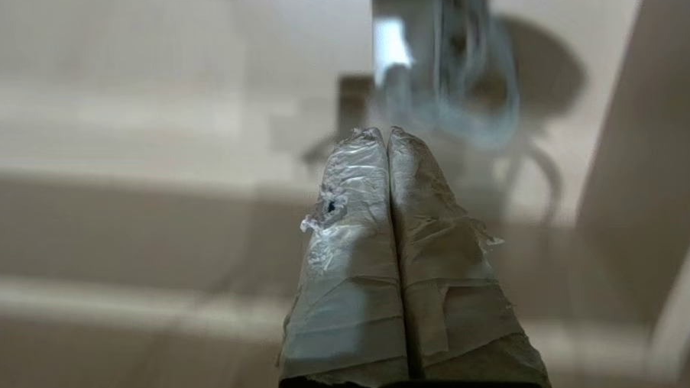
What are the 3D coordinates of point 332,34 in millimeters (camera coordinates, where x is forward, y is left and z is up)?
(309, 9, 101)

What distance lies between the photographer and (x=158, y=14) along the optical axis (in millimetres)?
313

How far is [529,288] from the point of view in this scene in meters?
0.302

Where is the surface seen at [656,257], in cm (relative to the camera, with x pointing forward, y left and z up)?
(25.1, -15.7, -3.2)

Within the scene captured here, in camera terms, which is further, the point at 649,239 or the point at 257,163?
the point at 257,163

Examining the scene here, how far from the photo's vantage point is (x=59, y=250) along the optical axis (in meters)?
0.314

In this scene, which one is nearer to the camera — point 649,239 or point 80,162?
point 649,239

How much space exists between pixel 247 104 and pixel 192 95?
3.9 cm

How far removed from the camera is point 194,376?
0.814 feet

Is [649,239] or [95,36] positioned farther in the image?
[95,36]

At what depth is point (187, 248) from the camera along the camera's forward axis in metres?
0.320

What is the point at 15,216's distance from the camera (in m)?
0.342

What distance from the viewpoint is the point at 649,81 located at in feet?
0.857

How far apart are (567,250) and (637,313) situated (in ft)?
0.225

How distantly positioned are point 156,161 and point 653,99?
32.1cm

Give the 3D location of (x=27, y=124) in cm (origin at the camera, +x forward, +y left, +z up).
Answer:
(35.9, 23.5, 5.2)

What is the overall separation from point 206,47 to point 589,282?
0.282 metres

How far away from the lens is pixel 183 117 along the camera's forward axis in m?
0.345

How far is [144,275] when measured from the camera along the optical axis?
0.299 m

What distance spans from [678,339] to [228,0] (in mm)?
316

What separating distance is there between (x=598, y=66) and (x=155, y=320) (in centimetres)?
30.3
